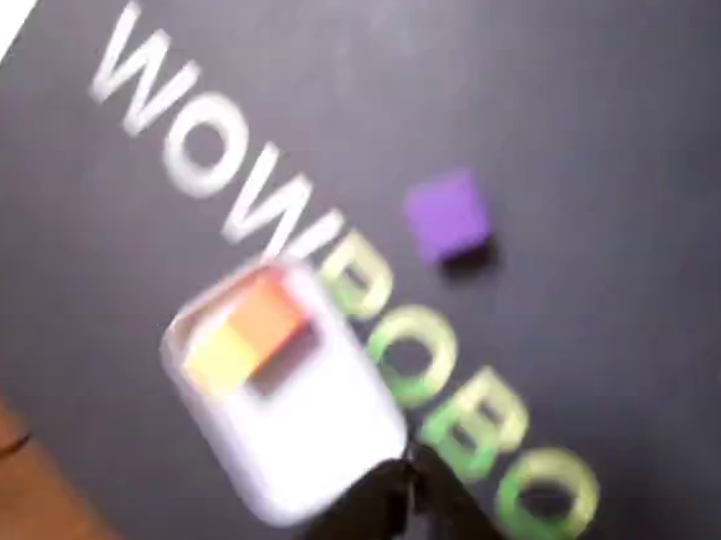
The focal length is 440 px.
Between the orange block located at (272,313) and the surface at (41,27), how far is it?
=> Close to 17.7 centimetres.
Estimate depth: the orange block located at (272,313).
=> About 17.8 centimetres.
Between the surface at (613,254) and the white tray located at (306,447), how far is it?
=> ~15.1 centimetres
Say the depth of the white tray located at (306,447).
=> Depth: 20.1 centimetres.
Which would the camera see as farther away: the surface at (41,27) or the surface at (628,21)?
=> The surface at (41,27) is the more distant one.
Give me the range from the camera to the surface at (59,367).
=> The camera is 22.0 centimetres from the surface at (59,367).
